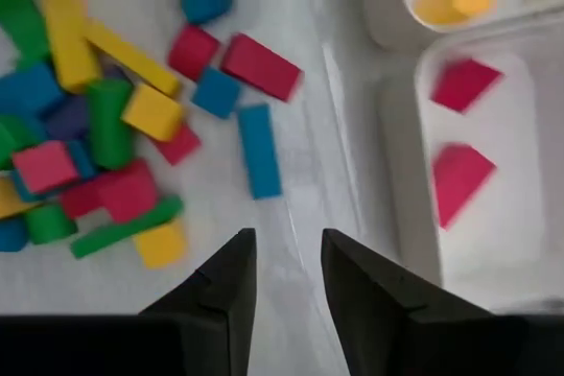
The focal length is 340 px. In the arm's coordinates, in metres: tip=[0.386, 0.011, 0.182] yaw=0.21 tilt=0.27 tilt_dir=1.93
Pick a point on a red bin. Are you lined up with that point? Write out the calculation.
Red bin: at (506, 219)
Spot straight below the gripper: (276, 192)
Gap right in the picture ~ 0.199 m
Gap up in the picture ~ -0.023 m
Picture right, in the arm's axes = (cos(yaw), sin(yaw)) = (cos(0.21), sin(0.21)) = (0.978, 0.208)
Picture up, in the arm's axes = (-sin(yaw), cos(yaw)) = (-0.208, 0.978)
Move = gap right * picture right + gap up * picture up = 0.199 * (0.978, 0.208) + (-0.023) * (-0.208, 0.978) = (0.199, 0.019) m
Goal = tip + move = (0.386, 0.011) + (0.199, 0.019) = (0.585, 0.030) m
Distance to move = sqrt(0.199**2 + 0.019**2) = 0.200 m
Lined up (within 0.02 m)? 0.200 >= 0.02, so no
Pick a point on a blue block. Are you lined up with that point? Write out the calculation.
Blue block: at (258, 149)
Spot straight below the gripper: (276, 192)
Gap right in the picture ~ -0.015 m
Gap up in the picture ~ 0.035 m
Picture right, in the arm's axes = (cos(yaw), sin(yaw)) = (cos(0.21), sin(0.21)) = (0.978, 0.208)
Picture up, in the arm's axes = (-sin(yaw), cos(yaw)) = (-0.208, 0.978)
Move = gap right * picture right + gap up * picture up = -0.015 * (0.978, 0.208) + 0.035 * (-0.208, 0.978) = (-0.022, 0.031) m
Goal = tip + move = (0.386, 0.011) + (-0.022, 0.031) = (0.364, 0.042) m
Distance to move = sqrt((-0.022)**2 + 0.031**2) = 0.038 m
Lined up (within 0.02 m)? 0.038 >= 0.02, so no
